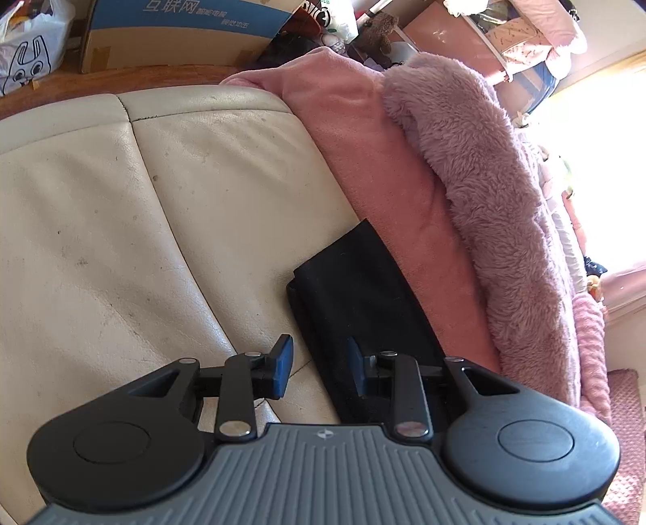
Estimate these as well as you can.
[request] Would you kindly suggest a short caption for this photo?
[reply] Gripper over a folded black cloth
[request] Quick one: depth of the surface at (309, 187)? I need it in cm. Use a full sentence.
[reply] The range from the camera to the surface at (309, 187) is 25.0cm.
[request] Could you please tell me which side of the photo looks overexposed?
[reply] The right side
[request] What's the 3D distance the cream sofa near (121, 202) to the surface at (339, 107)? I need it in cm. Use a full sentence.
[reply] distance from the cream sofa near (121, 202) to the surface at (339, 107) is roughly 23.2cm
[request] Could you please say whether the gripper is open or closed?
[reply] The gripper is open, with a gap between its two fingers.
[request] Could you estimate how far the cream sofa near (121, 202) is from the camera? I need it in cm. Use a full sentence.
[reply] The z-distance from the camera to the cream sofa near (121, 202) is 14.4cm.
